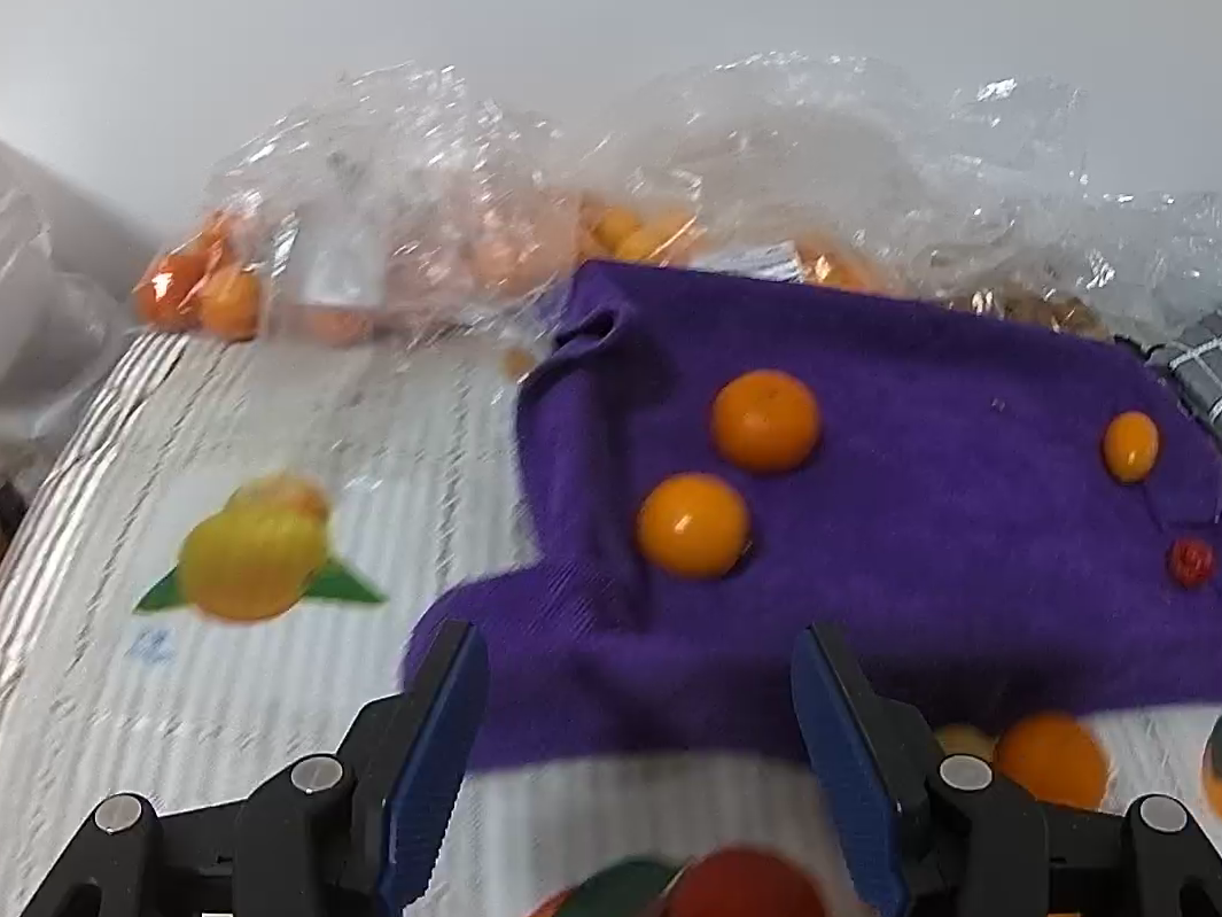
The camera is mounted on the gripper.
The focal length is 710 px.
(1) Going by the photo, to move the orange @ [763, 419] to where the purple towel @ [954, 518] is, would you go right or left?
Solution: right
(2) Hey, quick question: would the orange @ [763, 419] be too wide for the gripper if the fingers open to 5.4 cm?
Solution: nope
